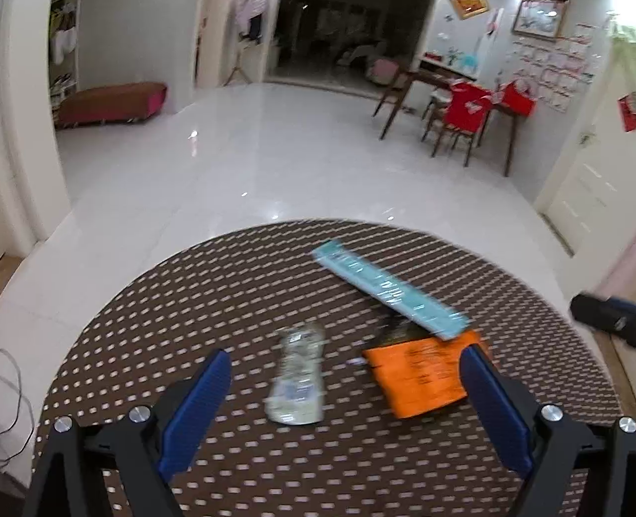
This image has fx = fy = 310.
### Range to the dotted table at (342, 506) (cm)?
About 13.6 cm.

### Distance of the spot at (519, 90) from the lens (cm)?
Somewhere near 233.0 cm.

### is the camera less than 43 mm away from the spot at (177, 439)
no

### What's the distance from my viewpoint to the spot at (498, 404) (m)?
Depth: 0.071 m.

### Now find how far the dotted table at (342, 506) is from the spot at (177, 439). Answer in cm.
They're about 12.8 cm apart.

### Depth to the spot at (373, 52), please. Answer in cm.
Estimated at 422.2 cm.

